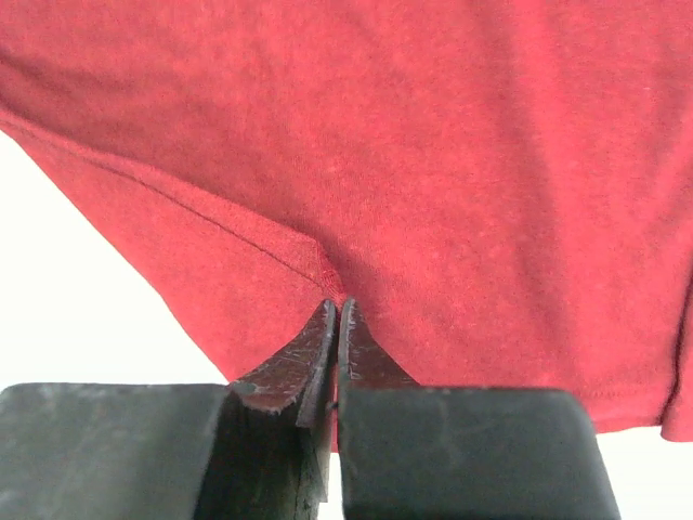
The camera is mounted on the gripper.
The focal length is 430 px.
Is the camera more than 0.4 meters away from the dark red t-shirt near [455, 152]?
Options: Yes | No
No

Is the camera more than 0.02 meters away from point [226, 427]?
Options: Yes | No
Yes

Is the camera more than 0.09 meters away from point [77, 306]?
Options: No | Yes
Yes

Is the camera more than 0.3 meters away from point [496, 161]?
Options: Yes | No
No

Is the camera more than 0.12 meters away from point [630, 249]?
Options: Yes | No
Yes

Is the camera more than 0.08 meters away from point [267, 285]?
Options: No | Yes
Yes

